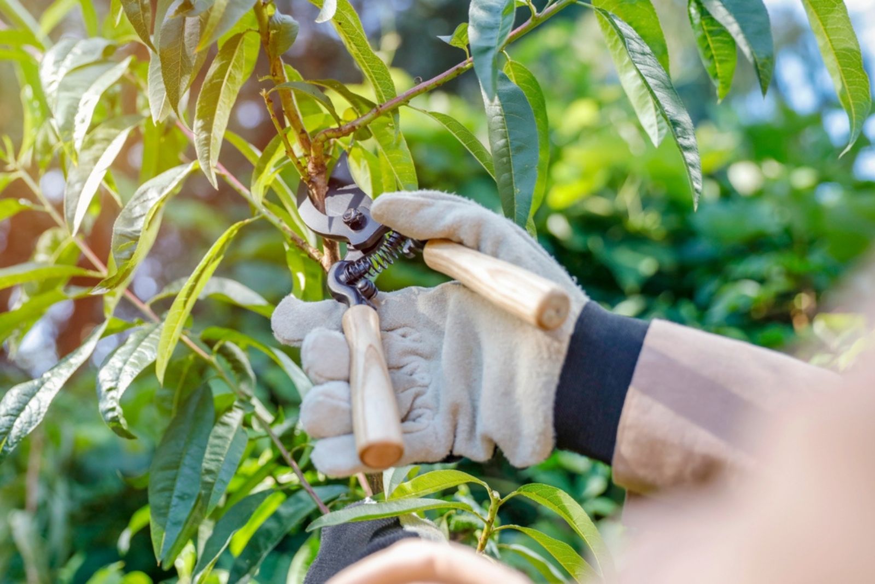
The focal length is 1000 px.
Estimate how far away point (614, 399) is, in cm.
51.9
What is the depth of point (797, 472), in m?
0.433
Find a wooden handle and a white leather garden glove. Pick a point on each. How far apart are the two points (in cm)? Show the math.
Wooden handle: at (371, 392), depth ≈ 51.9 cm
White leather garden glove: at (440, 350), depth ≈ 60.4 cm
Offset across the image ≈ 3.9 cm
Depth offset = 60.4 - 51.9 = 8.5 cm
Distance = √(offset across the image² + depth offset²) = √(3.9² + 8.5²) = 9.4 cm
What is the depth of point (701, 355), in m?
0.505
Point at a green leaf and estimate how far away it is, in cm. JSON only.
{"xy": [661, 97], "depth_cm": 59.8}
